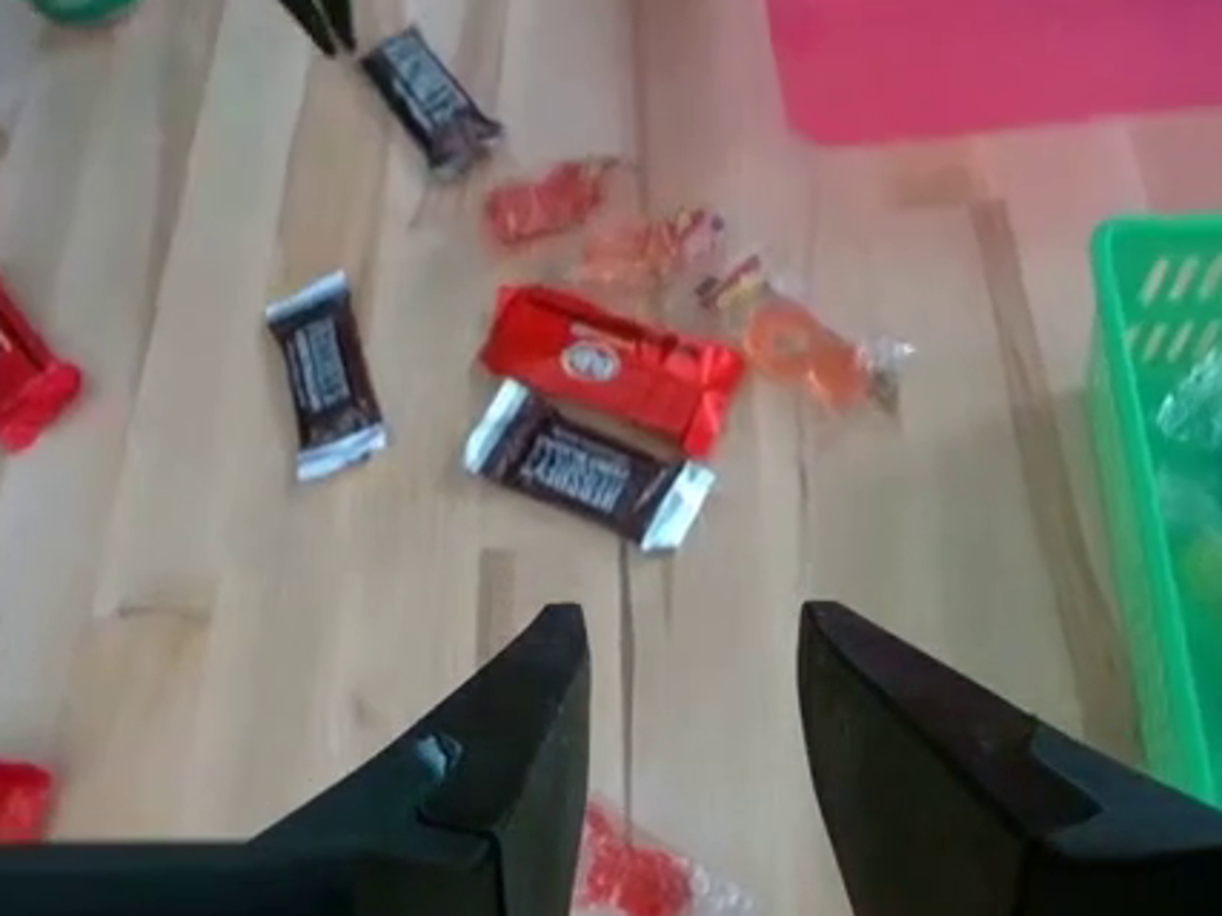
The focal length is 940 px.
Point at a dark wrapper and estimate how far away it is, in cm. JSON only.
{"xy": [310, 319], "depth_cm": 33.0}
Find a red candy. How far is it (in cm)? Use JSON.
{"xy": [596, 359], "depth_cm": 29.3}
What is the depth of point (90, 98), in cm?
40.4
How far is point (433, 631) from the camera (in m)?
0.280
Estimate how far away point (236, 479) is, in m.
0.313
